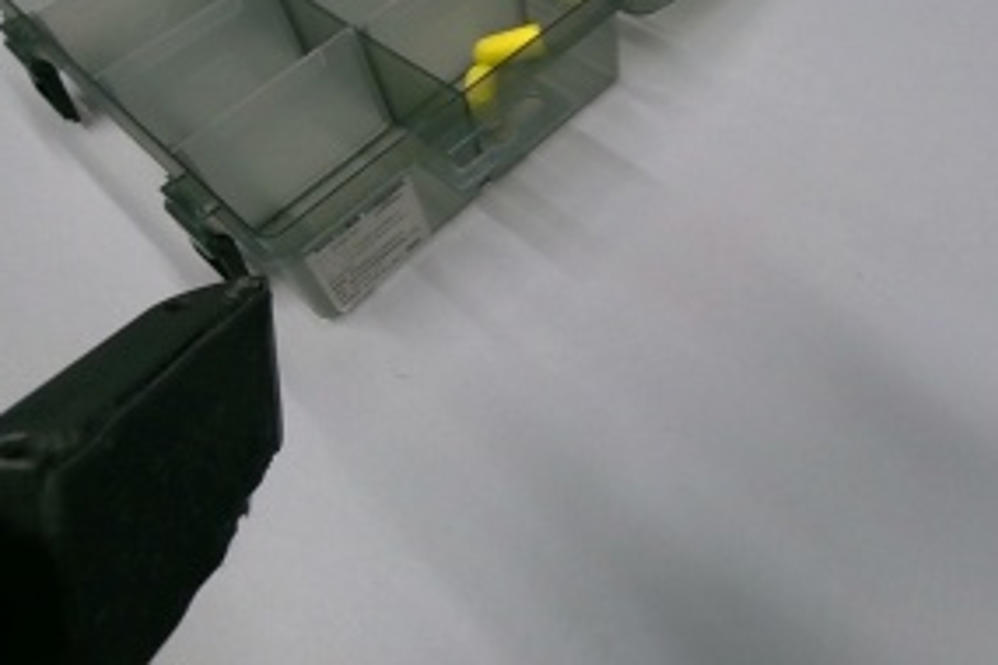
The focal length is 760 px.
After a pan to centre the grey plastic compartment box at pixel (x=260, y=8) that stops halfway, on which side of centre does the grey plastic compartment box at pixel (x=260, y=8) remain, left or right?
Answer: left
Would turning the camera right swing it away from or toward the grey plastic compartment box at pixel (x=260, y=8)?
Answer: away from
